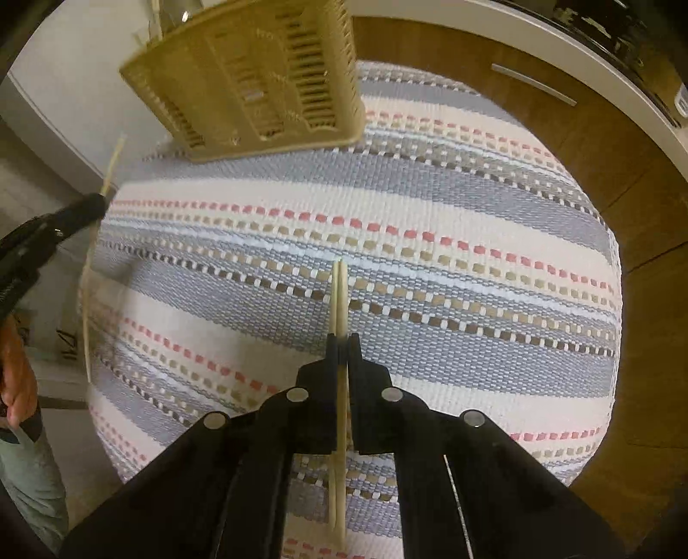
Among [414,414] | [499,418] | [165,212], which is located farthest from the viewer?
[165,212]

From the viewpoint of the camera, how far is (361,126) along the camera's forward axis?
0.679 ft

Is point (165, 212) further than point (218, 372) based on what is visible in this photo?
Yes

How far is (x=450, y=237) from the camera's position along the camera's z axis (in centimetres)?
17.7

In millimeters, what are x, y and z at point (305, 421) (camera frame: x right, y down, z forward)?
(-12, 43, 71)

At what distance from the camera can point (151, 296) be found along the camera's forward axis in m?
0.198

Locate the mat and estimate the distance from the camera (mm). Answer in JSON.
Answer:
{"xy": [430, 194], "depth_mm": 189}

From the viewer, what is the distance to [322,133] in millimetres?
200

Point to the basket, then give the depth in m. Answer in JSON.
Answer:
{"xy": [258, 82], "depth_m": 0.142}

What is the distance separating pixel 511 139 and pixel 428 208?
0.436 feet

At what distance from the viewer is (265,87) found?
0.485 ft

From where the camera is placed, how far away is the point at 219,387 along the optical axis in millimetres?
168

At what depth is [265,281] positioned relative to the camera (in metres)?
0.186

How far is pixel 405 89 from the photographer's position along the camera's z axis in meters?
0.227

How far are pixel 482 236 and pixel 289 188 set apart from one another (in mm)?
156

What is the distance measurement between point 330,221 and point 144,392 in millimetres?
223

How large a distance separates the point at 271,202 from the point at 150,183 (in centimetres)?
18.7

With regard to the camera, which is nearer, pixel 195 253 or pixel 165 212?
pixel 195 253

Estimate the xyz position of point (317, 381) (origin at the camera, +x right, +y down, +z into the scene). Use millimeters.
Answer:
(-9, 36, 88)
